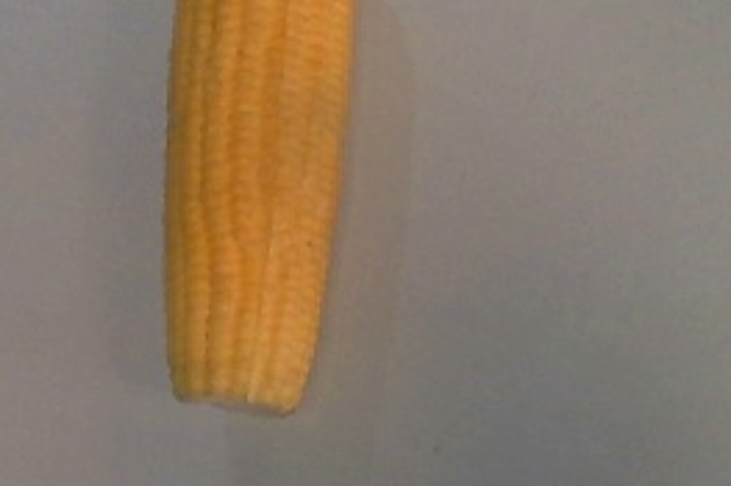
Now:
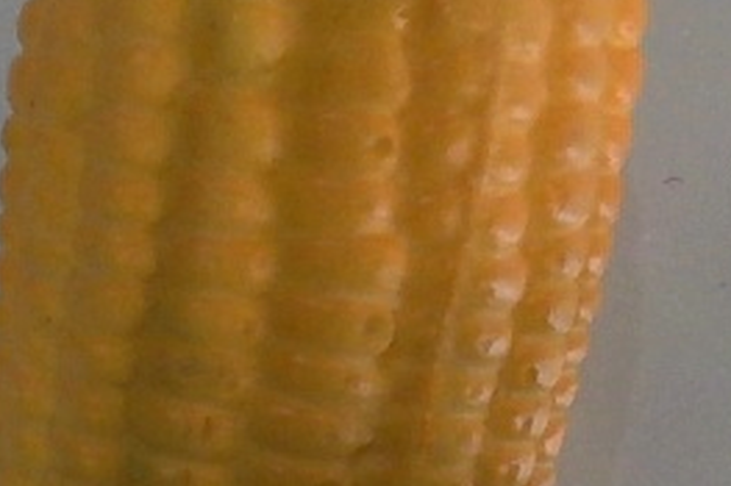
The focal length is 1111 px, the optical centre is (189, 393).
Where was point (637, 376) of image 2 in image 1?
[404, 68]
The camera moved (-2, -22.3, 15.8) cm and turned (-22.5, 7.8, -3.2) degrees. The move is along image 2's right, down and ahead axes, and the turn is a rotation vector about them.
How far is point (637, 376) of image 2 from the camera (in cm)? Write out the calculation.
Same point in image 1: (404, 68)
Lens distortion: small
With the camera's turn undone = (404, 68) rotated by (22.5, -7.8, 3.2) degrees = (314, -474)
Shift in y = -474 - 376 = -850 px
Pixels from centre = -474 - 393 = -867 px
Depth = (focal length × move down - pixels from centre × move ahead) / shift = (1111 × (-22.3) - (-867) × 15.8) / (-850) = (-24775.3 - (-13698.6)) / (-850) = -11076.7 / (-850) = 13.0 cm
